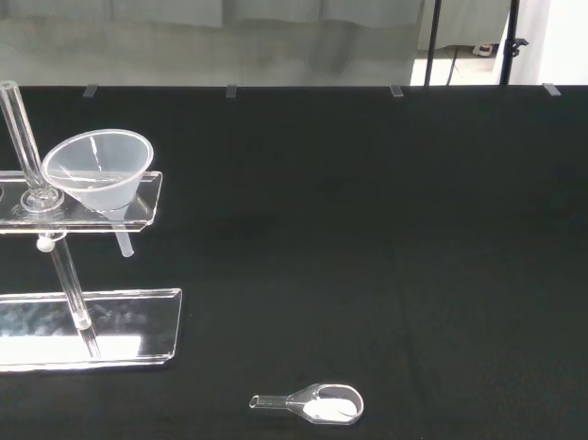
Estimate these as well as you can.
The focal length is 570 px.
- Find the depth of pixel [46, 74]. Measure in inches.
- About 51 in
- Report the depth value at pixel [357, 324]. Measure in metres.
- About 0.64 m
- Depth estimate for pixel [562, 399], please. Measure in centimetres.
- About 57 cm
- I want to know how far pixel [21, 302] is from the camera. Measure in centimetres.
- About 65 cm
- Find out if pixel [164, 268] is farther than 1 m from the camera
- No
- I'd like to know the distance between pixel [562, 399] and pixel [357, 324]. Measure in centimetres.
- About 21 cm
